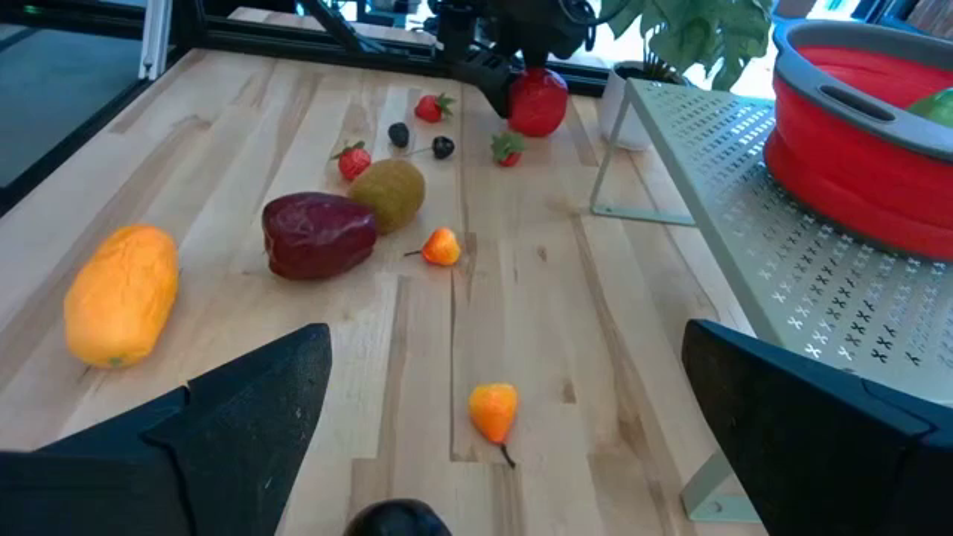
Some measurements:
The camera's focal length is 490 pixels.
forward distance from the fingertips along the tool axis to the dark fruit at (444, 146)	44.6 cm
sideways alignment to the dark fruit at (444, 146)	4.3 cm to the left
